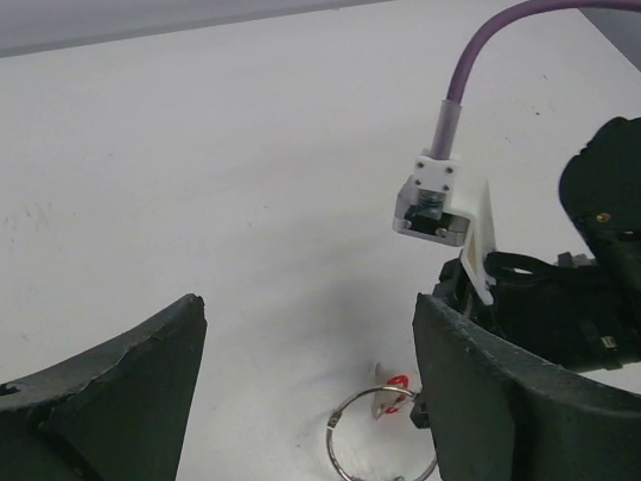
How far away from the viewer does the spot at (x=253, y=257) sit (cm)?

Approximately 45.3 centimeters.

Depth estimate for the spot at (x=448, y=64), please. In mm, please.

Depth: 640 millimeters.

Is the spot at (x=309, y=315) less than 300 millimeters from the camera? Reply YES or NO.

NO

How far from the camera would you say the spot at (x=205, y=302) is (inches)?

Maybe 16.7 inches.

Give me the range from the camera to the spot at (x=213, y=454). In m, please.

0.363 meters, roughly.

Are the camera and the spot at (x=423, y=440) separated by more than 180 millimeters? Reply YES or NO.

YES

